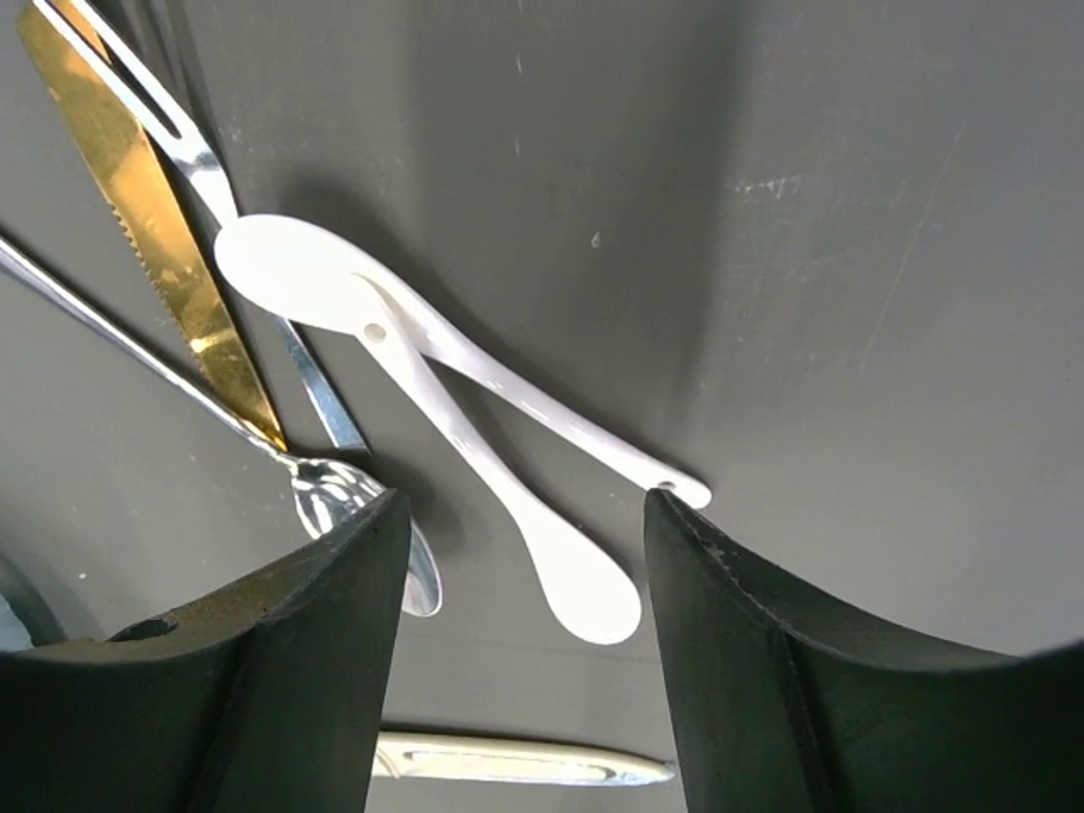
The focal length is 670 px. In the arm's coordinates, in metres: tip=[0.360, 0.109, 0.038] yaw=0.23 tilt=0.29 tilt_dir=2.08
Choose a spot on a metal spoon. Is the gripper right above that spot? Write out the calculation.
Metal spoon: pixel (324, 492)
Spot straight below the gripper: (534, 438)
Offset right in the picture ≈ -0.056 m
Offset up in the picture ≈ -0.018 m
Picture right, in the arm's axes = (cos(yaw), sin(yaw)) = (cos(0.23), sin(0.23)) = (0.974, 0.228)
Picture up, in the arm's axes = (-sin(yaw), cos(yaw)) = (-0.228, 0.974)
Move = offset right * picture right + offset up * picture up = -0.056 * (0.974, 0.228) + (-0.018) * (-0.228, 0.974) = (-0.050, -0.030) m
Goal = tip + move = (0.360, 0.109) + (-0.050, -0.030) = (0.310, 0.079) m
Distance to move = sqrt((-0.050)^2 + (-0.030)^2) = 0.058 m
Lined up (within 0.02 m)? 0.058 >= 0.02, so no
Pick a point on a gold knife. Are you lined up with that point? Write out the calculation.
Gold knife: pixel (154, 222)
Spot straight below the gripper: (534, 438)
Offset right in the picture ≈ -0.082 m
Offset up in the picture ≈ 0.054 m
Picture right, in the arm's axes = (cos(yaw), sin(yaw)) = (cos(0.23), sin(0.23)) = (0.974, 0.228)
Picture up, in the arm's axes = (-sin(yaw), cos(yaw)) = (-0.228, 0.974)
Move = offset right * picture right + offset up * picture up = -0.082 * (0.974, 0.228) + 0.054 * (-0.228, 0.974) = (-0.092, 0.034) m
Goal = tip + move = (0.360, 0.109) + (-0.092, 0.034) = (0.268, 0.143) m
Distance to move = sqrt((-0.092)^2 + 0.034^2) = 0.098 m
Lined up (within 0.02 m)? 0.098 >= 0.02, so no
